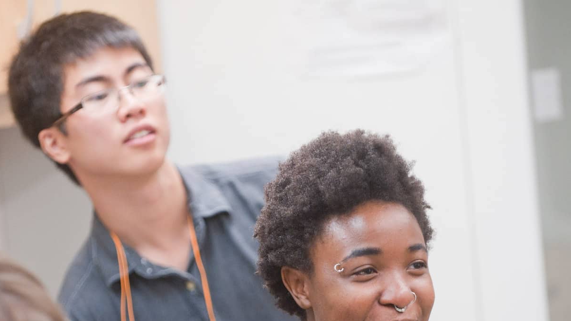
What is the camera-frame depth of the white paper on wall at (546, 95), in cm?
467.9
